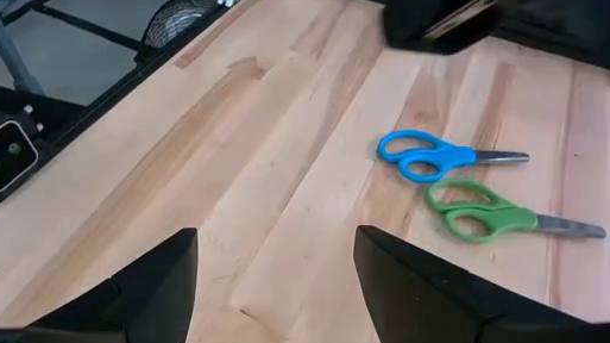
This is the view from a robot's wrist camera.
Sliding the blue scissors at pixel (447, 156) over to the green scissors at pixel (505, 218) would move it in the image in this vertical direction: down.
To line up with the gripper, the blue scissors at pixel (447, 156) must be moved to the left in this image.
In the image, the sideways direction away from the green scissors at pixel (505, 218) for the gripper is left.
